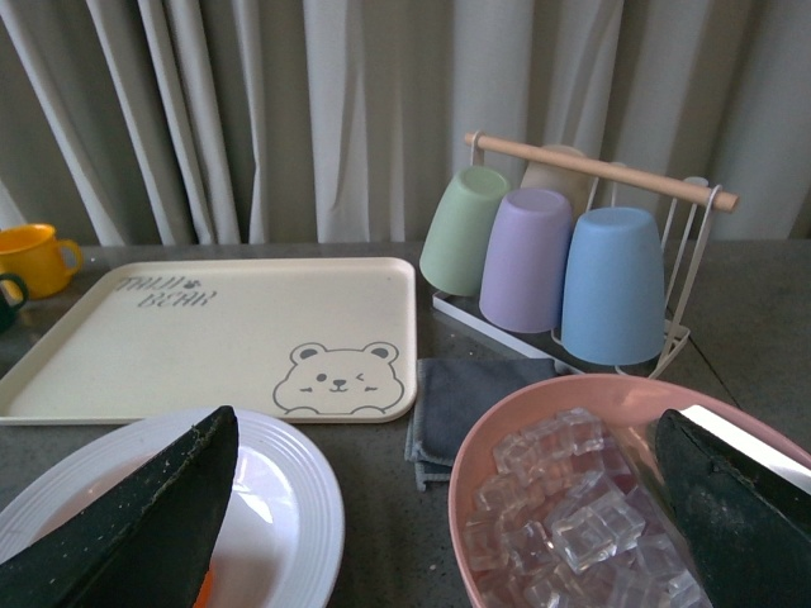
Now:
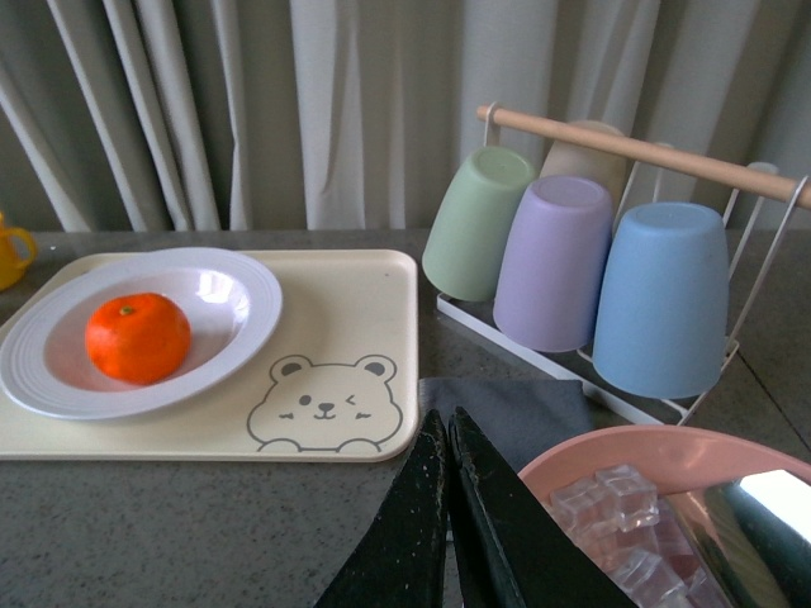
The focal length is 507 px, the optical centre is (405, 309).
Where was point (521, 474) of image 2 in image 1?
[491, 410]
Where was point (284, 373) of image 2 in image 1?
[302, 356]
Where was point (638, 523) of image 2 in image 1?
[587, 449]
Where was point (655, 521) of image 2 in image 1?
[601, 447]
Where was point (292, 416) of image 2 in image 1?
[310, 389]
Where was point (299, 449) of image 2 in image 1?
[318, 414]
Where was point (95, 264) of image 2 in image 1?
[132, 271]
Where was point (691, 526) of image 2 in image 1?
[629, 451]
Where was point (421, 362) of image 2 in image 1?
[419, 348]
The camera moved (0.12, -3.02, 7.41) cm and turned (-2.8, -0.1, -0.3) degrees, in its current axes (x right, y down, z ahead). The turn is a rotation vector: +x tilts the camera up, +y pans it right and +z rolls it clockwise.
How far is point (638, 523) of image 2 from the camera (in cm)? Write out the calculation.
In image 1: (587, 449)
Lens distortion: small
Without the rotation = (587, 449) rotated by (2.8, 0.1, 0.3) degrees = (585, 424)
Parallax in y = 424 − 523 = -99 px
Pixels from centre = 424 − 309 = 115 px
Depth = (focal length × move down − pixels from centre × move ahead) / parallax = (507 × (-3.02) − 115 × 7.41) / (-99) = (-1531.14 − 852.15) / (-99) = -2383.29 / (-99) = 24.1 cm
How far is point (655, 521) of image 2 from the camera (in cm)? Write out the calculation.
In image 1: (601, 447)
Lens distortion: small
Without the rotation = (601, 447) rotated by (2.8, 0.1, 0.3) degrees = (599, 422)
Parallax in y = 422 − 521 = -99 px
Pixels from centre = 422 − 309 = 113 px
Depth = (focal length × move down − pixels from centre × move ahead) / parallax = (507 × (-3.02) − 113 × 7.41) / (-99) = (-1531.14 − 837.33) / (-99) = -2368.47 / (-99) = 23.9 cm
